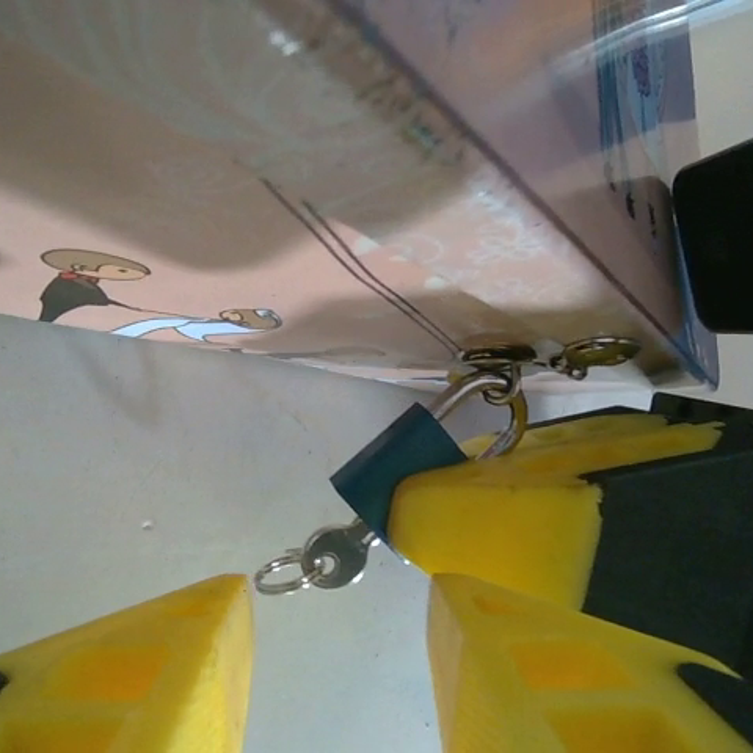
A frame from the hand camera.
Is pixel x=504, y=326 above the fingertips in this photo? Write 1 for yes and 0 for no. 1
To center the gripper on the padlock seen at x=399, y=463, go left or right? right
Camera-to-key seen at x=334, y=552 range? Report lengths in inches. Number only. 5.1
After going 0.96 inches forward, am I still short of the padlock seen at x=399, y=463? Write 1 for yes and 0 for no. 1
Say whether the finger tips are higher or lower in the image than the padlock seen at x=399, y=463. lower
